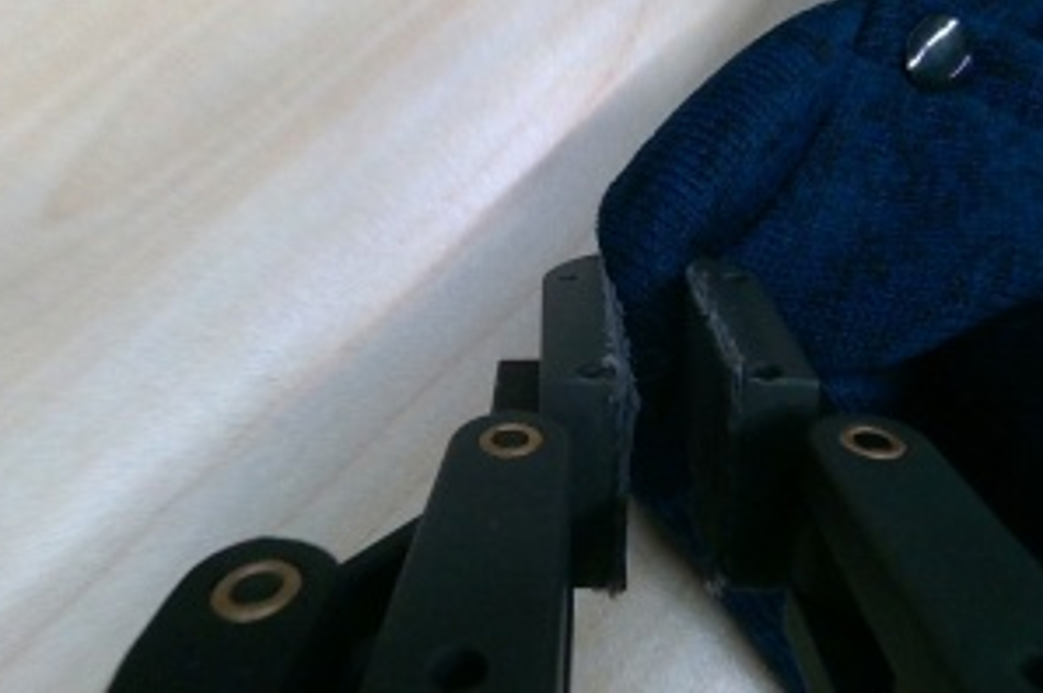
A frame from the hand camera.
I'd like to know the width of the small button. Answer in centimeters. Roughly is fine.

1 cm

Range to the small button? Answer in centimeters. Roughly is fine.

11 cm

